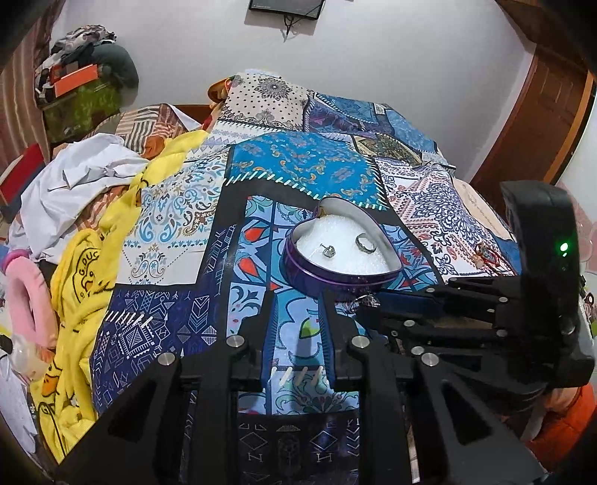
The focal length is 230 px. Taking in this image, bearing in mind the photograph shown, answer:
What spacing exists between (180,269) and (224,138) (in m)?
0.383

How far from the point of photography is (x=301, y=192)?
0.260 metres

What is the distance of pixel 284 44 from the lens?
993 mm

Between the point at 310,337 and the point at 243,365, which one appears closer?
the point at 243,365

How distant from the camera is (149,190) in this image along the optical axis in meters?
0.234

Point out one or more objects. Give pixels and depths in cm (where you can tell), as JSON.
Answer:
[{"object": "small silver crown pendant", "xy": [328, 251], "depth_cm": 18.5}, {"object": "silver ring", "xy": [363, 243]}, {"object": "purple heart-shaped tin", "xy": [299, 267], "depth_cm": 16.7}]

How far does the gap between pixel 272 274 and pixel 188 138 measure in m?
0.431

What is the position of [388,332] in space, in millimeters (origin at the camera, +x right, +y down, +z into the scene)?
(60, 62, 138)

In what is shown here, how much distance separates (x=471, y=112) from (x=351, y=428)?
7.366 ft

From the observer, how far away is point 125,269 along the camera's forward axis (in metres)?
0.195

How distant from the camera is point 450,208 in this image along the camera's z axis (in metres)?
0.256

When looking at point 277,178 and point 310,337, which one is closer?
point 310,337

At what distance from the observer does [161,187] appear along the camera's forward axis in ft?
0.764

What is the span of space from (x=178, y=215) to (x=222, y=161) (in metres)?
0.086

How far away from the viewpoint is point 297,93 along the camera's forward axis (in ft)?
1.854

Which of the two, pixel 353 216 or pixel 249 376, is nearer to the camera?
pixel 249 376

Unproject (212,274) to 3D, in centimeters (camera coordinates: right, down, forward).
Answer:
(-7.0, 2.8, 17.6)

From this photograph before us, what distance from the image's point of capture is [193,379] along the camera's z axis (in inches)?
2.37
